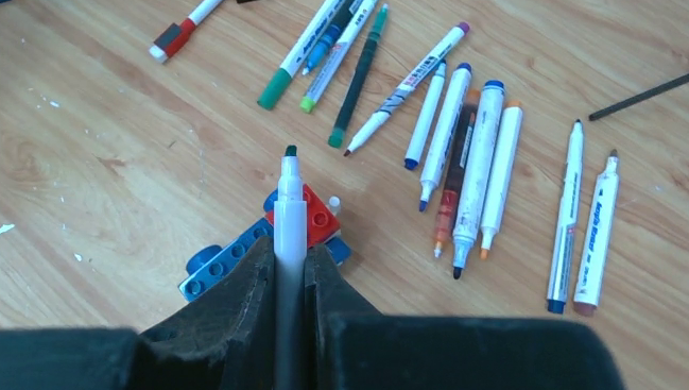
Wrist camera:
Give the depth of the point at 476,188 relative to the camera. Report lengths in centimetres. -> 30.1
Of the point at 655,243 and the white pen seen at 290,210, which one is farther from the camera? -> point at 655,243
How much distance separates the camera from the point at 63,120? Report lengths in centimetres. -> 33.4
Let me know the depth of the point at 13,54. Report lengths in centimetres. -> 35.1
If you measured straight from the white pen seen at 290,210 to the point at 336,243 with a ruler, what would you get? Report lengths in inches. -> 6.3
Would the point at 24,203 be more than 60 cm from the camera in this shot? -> no
